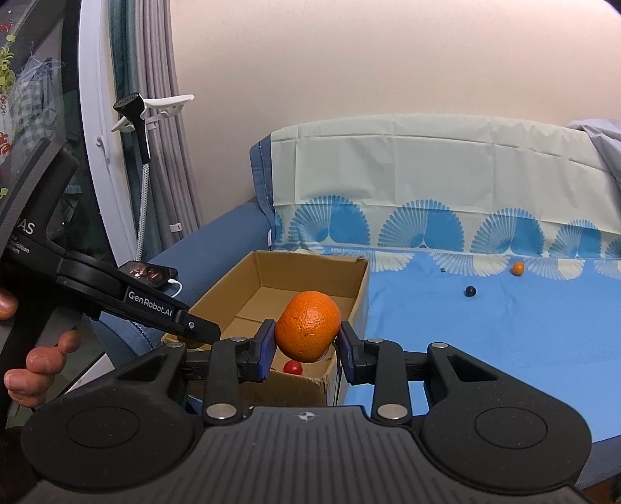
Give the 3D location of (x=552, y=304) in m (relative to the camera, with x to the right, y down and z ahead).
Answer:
(0.606, 0.111, 0.522)

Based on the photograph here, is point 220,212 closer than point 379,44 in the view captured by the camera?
No

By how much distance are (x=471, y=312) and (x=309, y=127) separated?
710mm

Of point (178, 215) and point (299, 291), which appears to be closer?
point (299, 291)

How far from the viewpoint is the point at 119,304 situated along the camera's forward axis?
0.126m

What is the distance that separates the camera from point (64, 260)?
11.2 cm

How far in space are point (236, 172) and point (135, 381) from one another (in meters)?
1.189

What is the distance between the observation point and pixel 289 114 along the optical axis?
3.260 feet

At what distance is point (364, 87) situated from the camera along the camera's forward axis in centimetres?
87.2

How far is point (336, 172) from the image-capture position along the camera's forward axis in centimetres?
86.1

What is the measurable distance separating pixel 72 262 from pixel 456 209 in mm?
888

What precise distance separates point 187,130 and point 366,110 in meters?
0.782

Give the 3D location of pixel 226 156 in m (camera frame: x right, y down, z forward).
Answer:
(-0.341, -0.433, 1.144)

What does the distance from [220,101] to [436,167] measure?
2.883 feet

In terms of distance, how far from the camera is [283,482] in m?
0.038

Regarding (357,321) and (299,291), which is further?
(299,291)

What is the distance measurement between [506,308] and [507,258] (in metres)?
0.225

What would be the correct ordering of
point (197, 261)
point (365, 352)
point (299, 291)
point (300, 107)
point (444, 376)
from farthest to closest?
point (300, 107) → point (299, 291) → point (197, 261) → point (365, 352) → point (444, 376)

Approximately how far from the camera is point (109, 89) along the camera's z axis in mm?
864

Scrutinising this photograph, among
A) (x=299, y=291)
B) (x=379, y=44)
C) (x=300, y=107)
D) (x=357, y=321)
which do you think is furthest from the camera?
(x=300, y=107)

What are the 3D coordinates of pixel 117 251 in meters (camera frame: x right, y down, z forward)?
(-0.870, -0.038, 1.127)

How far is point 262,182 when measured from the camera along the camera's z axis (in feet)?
3.081

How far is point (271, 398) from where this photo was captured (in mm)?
371
